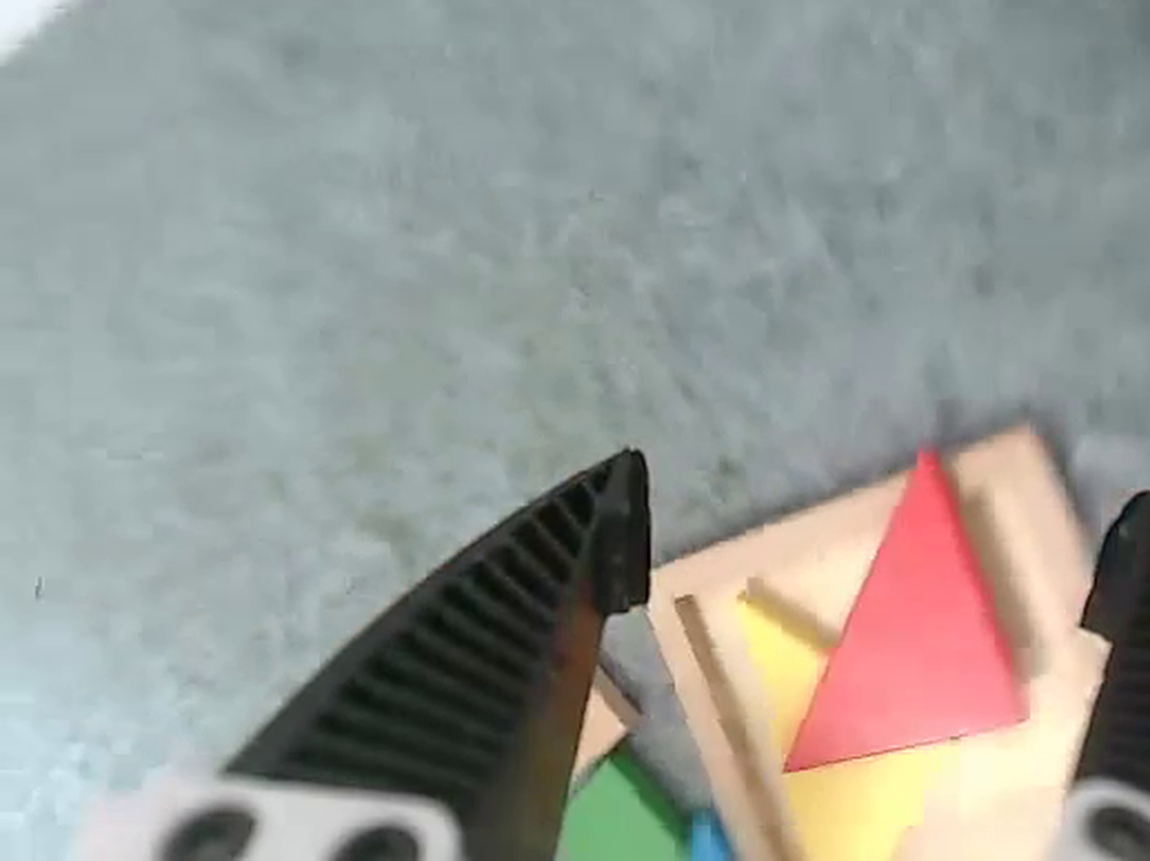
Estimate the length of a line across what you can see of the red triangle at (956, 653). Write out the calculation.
Physical size ≈ 4.6 cm
Edge pixels: (852, 608), (1018, 681)
Size in pixels = √((1018 − 852)² + (681 − 608)²) = 181 px
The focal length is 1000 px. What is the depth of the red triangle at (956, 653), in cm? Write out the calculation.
Depth = focal length × physical size / size in pixels = 1000 × 4.6 / 181 = 25.4 cm
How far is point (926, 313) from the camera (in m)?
0.27
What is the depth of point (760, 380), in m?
0.30
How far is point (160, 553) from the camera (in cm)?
44.1
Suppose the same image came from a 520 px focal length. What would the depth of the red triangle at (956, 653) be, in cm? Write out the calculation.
Depth = focal length × physical size / size in pixels = 520 × 4.6 / 181 = 13.2 cm
